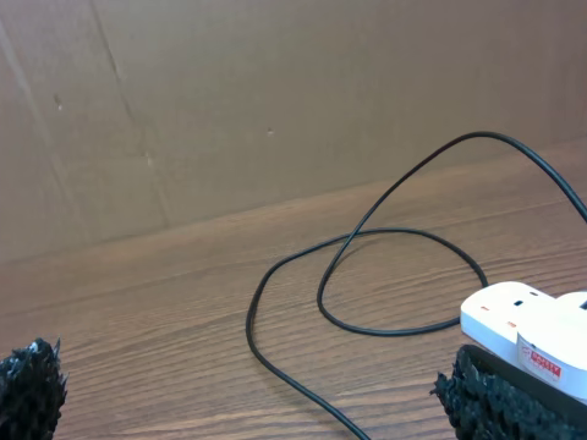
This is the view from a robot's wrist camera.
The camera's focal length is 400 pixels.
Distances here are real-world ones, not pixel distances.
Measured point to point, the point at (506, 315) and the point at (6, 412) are 12.7 in apart.
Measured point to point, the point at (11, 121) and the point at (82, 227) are 7.6 in apart.
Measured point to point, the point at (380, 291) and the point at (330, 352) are 3.6 in apart.
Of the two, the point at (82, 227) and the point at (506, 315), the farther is the point at (82, 227).
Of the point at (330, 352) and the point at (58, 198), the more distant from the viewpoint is the point at (58, 198).
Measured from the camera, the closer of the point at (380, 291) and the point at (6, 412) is the point at (6, 412).
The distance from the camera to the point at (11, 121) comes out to 22.1 in.
